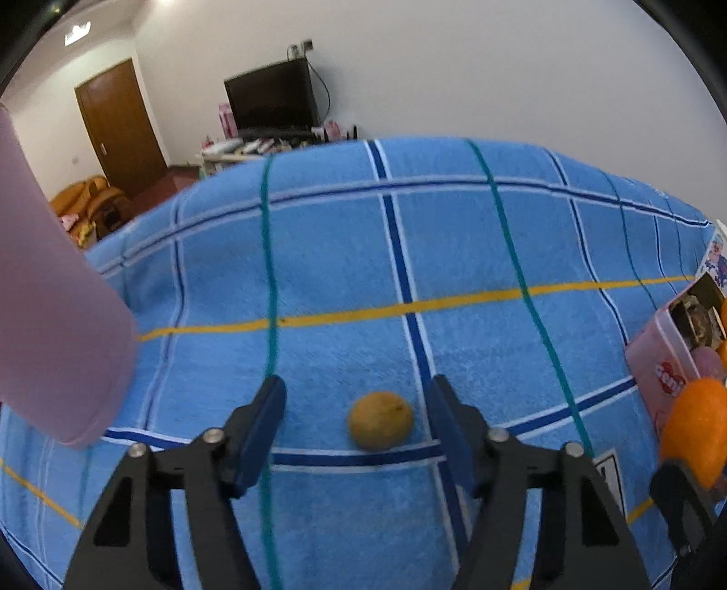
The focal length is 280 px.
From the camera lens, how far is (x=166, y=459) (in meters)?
0.06

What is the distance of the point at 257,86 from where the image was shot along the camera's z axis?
1200mm

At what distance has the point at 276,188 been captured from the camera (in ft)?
0.55

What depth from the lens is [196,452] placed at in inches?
2.56

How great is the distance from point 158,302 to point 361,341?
162mm

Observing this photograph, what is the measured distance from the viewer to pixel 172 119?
85.22 inches

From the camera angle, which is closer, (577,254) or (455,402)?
(455,402)

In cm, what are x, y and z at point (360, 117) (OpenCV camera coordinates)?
(2.4, -102.5, 122.1)

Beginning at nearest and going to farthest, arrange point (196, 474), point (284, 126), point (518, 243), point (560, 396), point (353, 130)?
1. point (196, 474)
2. point (560, 396)
3. point (518, 243)
4. point (353, 130)
5. point (284, 126)

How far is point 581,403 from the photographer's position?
0.11 m

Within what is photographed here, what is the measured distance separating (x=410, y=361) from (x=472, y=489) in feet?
0.27

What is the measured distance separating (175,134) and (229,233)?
368.8cm

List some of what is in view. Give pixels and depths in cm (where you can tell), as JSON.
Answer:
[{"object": "lilac kettle", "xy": [50, 318]}, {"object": "small brown fruit", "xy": [380, 420], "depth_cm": 10.2}]

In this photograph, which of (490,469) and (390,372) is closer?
(490,469)

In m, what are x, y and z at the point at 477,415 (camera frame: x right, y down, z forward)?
(0.042, 0.036, 0.084)

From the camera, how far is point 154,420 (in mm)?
118

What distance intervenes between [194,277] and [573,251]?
11.11 inches

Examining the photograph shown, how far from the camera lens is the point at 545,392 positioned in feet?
0.38
